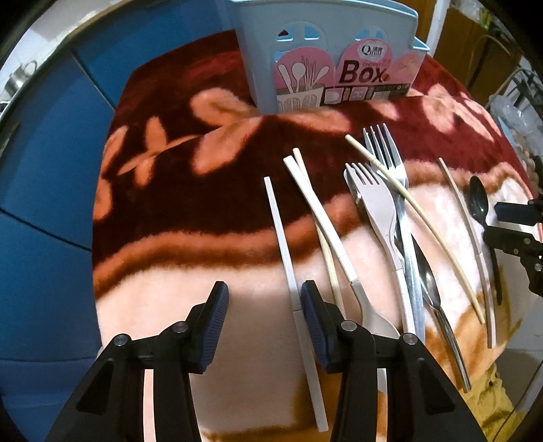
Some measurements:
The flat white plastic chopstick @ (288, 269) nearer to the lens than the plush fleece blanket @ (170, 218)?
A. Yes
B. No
A. Yes
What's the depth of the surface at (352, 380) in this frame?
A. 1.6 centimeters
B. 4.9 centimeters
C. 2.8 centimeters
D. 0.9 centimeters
B. 4.9 centimeters
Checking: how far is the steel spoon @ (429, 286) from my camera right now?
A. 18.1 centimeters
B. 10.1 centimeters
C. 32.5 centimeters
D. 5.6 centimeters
B. 10.1 centimeters
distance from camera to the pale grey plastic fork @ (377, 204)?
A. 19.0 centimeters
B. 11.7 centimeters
B. 11.7 centimeters
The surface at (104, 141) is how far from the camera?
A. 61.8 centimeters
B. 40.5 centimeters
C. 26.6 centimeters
B. 40.5 centimeters
